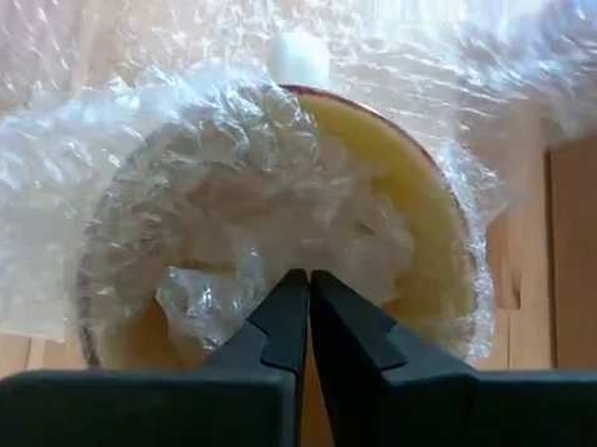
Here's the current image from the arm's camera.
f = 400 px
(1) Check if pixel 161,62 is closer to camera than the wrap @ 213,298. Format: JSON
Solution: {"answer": false}
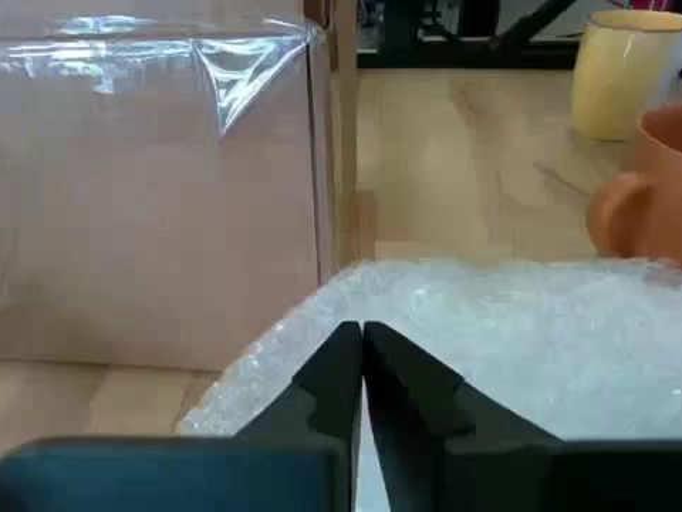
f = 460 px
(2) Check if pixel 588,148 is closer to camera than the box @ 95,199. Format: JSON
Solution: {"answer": false}
